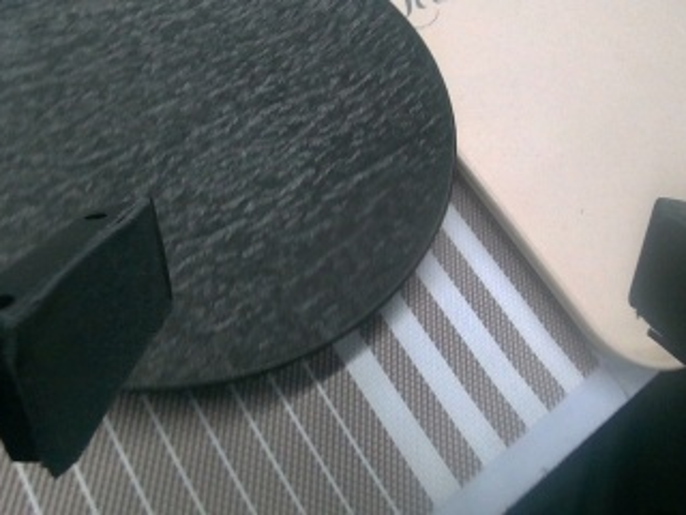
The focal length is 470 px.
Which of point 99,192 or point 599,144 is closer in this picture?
point 99,192

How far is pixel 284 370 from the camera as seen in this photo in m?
0.17

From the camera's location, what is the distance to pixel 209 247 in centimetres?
16.6

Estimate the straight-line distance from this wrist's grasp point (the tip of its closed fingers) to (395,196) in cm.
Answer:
7.3

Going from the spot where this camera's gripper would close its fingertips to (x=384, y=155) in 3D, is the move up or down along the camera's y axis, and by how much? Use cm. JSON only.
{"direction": "up", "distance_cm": 3.6}

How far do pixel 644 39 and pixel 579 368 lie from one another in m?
0.20

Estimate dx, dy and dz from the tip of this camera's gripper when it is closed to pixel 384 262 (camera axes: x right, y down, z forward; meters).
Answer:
(0.004, 0.006, 0.056)

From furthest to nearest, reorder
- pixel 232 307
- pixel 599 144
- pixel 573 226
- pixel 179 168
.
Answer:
pixel 599 144
pixel 573 226
pixel 179 168
pixel 232 307

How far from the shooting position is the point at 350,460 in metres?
0.16

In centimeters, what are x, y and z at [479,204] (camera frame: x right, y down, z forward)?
(6.1, -2.3, 20.3)

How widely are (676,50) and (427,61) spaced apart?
17.3 cm

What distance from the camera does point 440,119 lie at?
0.19 metres

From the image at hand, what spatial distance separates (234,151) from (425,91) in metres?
0.08

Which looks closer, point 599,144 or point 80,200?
point 80,200

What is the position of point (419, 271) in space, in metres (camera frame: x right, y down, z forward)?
(0.031, 0.006, 0.188)

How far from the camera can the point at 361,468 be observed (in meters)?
0.16

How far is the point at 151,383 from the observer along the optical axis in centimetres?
13.9

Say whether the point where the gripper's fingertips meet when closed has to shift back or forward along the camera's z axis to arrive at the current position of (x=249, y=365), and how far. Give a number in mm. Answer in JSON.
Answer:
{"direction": "forward", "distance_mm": 35}

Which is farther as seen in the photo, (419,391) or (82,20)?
(82,20)

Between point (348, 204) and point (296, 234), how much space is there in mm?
23

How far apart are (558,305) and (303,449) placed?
11.7cm

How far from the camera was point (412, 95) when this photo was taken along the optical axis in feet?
0.64

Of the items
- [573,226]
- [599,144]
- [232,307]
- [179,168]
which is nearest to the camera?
[232,307]

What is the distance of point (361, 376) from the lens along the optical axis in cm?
16.8

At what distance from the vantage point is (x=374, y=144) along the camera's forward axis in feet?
0.62

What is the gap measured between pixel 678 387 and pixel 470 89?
16.3 cm

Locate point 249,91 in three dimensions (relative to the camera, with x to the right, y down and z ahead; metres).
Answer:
(-0.038, -0.069, 0.195)
